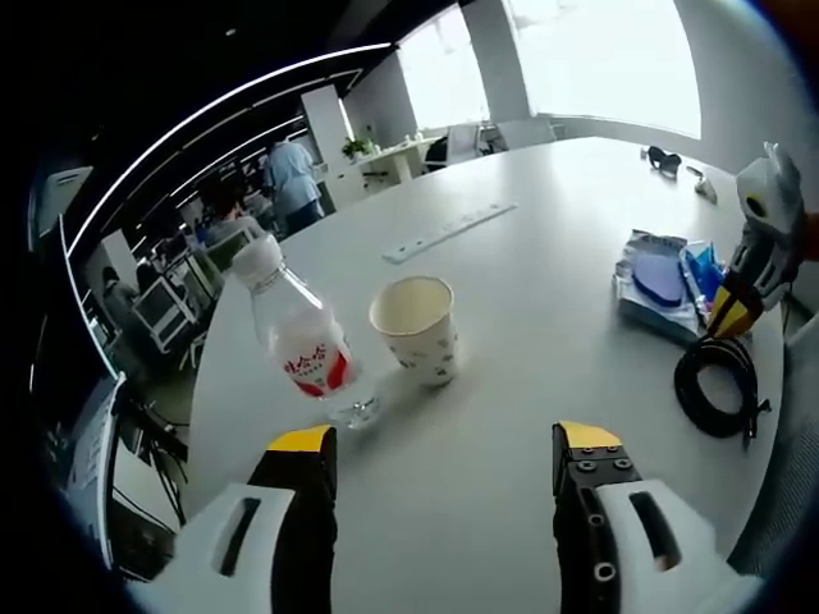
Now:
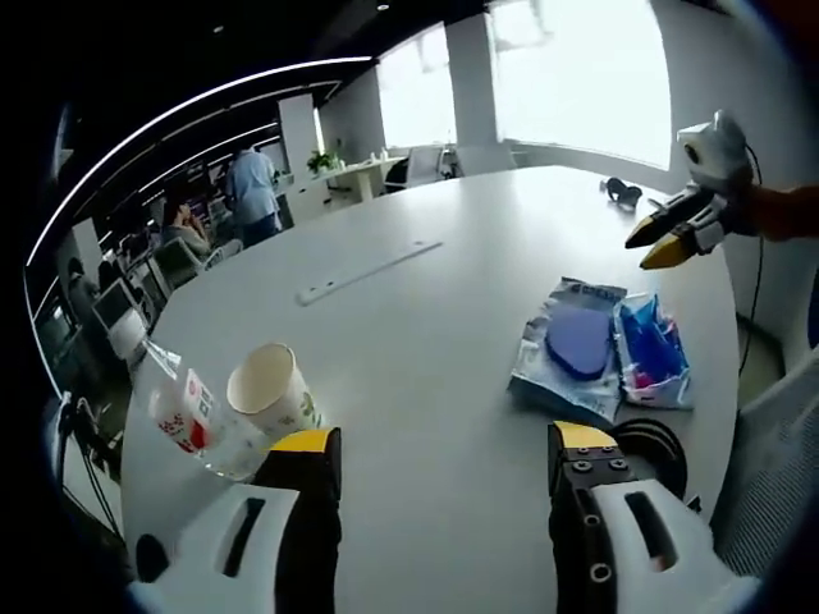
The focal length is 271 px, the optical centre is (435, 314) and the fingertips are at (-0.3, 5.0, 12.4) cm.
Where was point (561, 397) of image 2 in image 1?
[659, 314]
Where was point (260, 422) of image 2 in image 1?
[410, 348]
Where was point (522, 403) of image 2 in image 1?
[628, 324]
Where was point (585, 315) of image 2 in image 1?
[658, 258]
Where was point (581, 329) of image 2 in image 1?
[657, 269]
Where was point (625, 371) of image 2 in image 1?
[697, 300]
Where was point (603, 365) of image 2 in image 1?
[680, 295]
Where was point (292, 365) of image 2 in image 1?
[448, 289]
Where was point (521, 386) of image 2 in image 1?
[629, 307]
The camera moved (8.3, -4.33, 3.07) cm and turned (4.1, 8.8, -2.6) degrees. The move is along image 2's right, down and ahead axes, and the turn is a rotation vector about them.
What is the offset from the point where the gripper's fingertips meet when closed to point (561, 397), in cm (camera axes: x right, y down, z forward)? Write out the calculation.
Same point in image 1: (659, 314)
Lens distortion: too large to triangulate
Estimated depth ≈ 20.0 cm
Right of the camera ≈ 10.4 cm
Down from the camera ≈ 6.9 cm
Offset = (right, down, depth) − fingertips = (10.4, 6.9, 20.0) − (-0.3, 5.0, 12.4) = (10.7, 1.9, 7.6) cm
Between the fingers? no
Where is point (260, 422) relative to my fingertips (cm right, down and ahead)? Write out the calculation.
Same point in image 1: (410, 348)
Lens distortion: too large to triangulate
Estimated depth ≈ 15.4 cm
Right of the camera ≈ -12.7 cm
Down from the camera ≈ 7.8 cm
Offset = (right, down, depth) − fingertips = (-12.7, 7.8, 15.4) − (-0.3, 5.0, 12.4) = (-12.4, 2.8, 3.0) cm
Between the fingers? no
